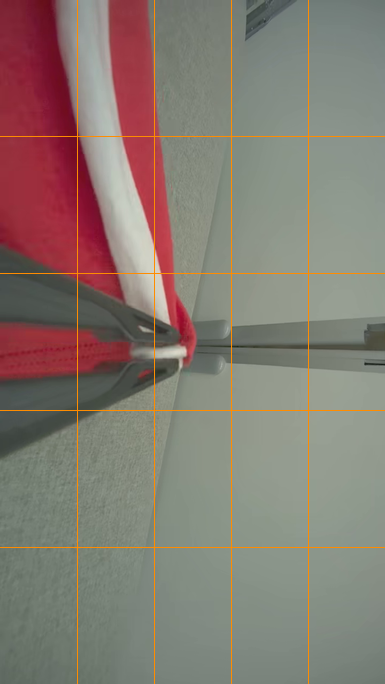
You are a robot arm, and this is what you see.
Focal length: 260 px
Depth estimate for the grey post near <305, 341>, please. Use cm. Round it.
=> 43 cm
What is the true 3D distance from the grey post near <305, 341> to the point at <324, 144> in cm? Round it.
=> 39 cm
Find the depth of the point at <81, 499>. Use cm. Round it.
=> 16 cm
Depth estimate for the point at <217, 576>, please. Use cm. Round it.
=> 40 cm
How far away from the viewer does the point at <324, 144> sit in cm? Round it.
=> 49 cm
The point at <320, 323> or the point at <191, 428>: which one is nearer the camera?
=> the point at <320, 323>
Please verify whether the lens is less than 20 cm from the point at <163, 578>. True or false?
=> false
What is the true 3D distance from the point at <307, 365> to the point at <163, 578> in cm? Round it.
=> 45 cm
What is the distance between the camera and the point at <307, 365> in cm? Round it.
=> 41 cm
